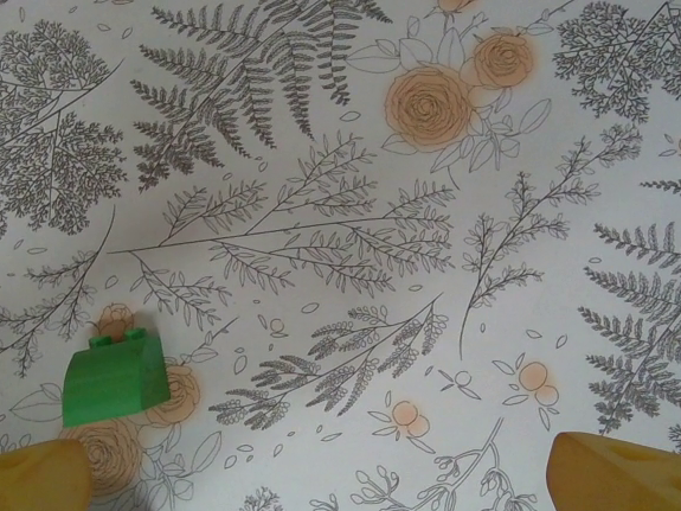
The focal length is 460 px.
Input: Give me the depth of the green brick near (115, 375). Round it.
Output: Around 0.18 metres.
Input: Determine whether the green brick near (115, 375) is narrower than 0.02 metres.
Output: No.
